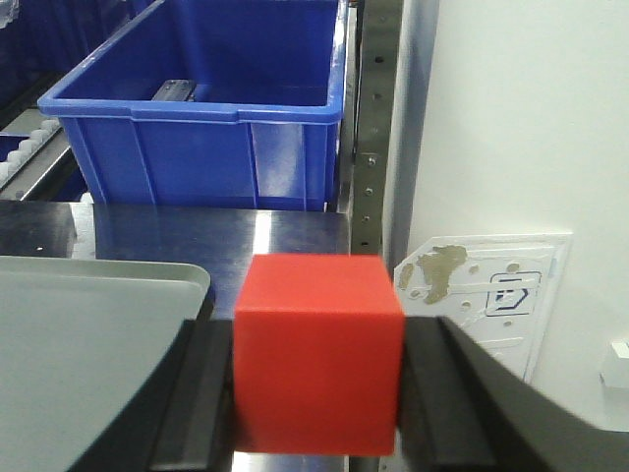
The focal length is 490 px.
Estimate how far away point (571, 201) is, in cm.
81.7
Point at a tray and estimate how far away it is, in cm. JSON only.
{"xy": [88, 333], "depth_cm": 42.2}
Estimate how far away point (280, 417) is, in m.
0.10
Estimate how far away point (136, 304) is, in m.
0.46
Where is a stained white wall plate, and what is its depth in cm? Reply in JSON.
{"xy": [486, 284], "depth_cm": 88.6}
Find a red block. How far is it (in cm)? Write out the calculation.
Location: (317, 350)
Endpoints: (233, 351), (401, 356)
Span in pixels = √((401 - 233)² + (356 - 351)²) = 168 px
True span ≈ 3.4 cm
Distance = focal length · true span / span in pixels = 490 · 3.4 / 168 = 9.9 cm
